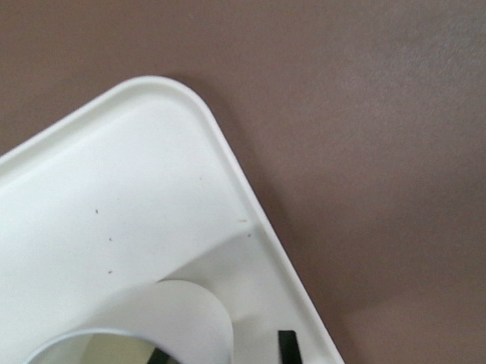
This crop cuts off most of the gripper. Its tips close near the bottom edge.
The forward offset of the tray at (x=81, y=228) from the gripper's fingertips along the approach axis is 0.05 metres.
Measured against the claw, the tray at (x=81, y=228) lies left.
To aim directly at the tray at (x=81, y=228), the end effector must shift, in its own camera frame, up.
